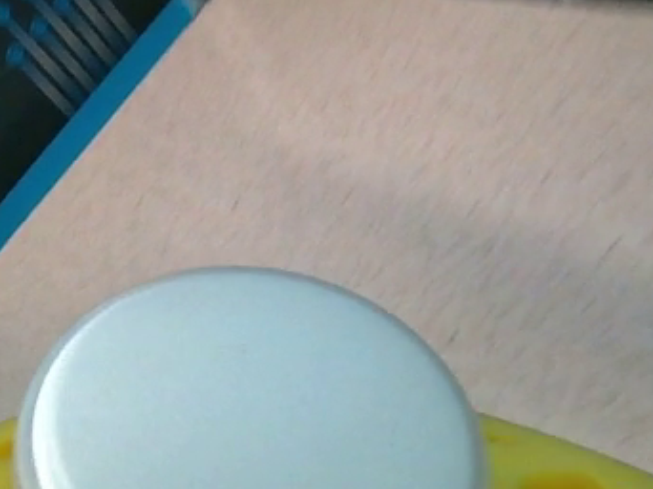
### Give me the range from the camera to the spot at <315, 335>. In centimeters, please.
The camera is 7.2 cm from the spot at <315, 335>.

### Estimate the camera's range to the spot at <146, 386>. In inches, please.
I'd estimate 2.6 in.

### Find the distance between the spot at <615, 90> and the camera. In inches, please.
Looks like 19.5 in.

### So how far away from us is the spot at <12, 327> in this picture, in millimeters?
Close to 608 mm.

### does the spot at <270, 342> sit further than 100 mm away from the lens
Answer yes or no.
No

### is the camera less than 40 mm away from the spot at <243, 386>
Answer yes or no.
No

